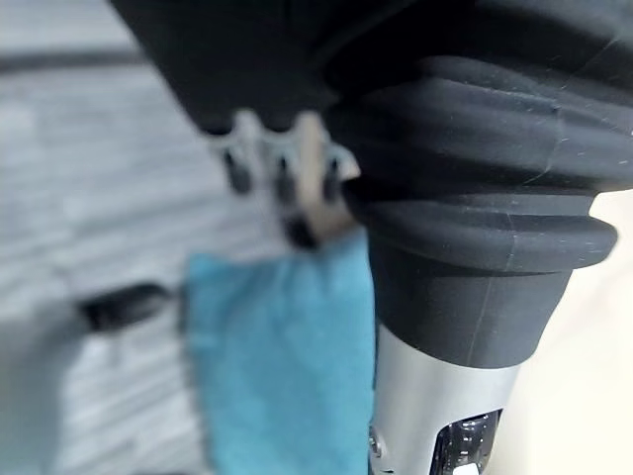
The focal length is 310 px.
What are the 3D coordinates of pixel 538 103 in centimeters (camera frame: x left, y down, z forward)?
(-4.5, -3.2, 6.5)

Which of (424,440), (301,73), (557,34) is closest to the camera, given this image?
(557,34)

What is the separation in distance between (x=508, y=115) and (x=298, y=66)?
0.164 ft

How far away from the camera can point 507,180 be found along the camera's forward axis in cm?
6.9

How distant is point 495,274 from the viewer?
7.8 cm

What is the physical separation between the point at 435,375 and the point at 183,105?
11.4 centimetres

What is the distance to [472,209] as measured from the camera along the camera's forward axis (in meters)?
0.073

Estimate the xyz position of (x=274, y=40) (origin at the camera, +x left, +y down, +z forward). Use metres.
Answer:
(0.011, -0.049, 0.070)

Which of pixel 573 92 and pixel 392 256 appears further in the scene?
pixel 392 256

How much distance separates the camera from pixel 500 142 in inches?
2.54

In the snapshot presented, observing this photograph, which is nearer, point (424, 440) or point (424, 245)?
point (424, 245)

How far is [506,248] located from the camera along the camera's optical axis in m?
0.069

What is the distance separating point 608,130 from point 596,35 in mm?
21

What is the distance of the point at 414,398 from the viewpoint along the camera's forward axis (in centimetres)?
10.7

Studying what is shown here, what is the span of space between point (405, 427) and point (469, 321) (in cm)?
5.3

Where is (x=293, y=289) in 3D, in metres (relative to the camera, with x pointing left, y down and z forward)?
(0.045, 0.051, 0.457)

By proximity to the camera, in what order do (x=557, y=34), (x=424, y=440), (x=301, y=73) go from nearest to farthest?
(x=557, y=34) < (x=301, y=73) < (x=424, y=440)

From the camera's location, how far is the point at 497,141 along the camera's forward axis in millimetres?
64

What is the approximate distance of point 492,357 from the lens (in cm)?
9.3

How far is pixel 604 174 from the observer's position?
69mm

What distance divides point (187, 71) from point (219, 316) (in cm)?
42.0

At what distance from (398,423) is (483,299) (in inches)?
2.42
